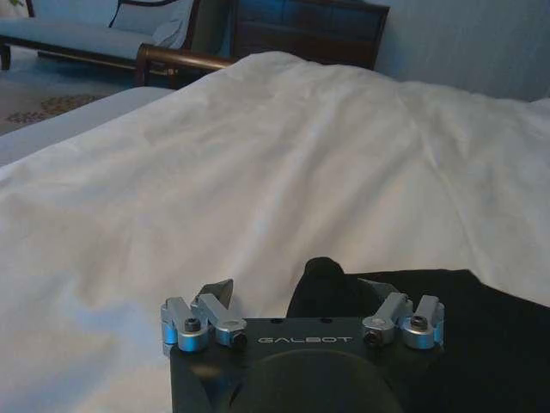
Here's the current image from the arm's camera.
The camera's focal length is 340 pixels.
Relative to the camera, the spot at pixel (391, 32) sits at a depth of 2.878 m.
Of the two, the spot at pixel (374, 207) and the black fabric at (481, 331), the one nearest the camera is the black fabric at (481, 331).
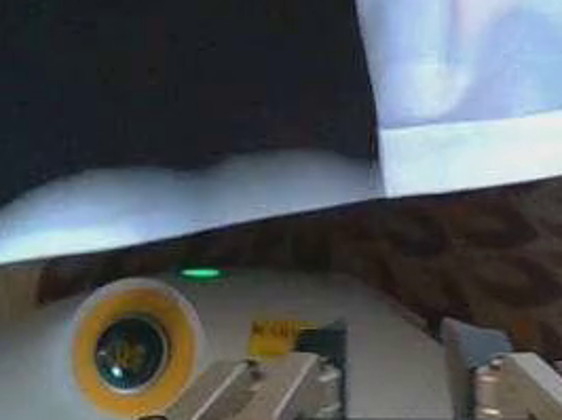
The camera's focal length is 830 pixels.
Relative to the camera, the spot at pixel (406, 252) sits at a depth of 0.762 m.
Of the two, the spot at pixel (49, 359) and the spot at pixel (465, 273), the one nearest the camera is the spot at pixel (49, 359).
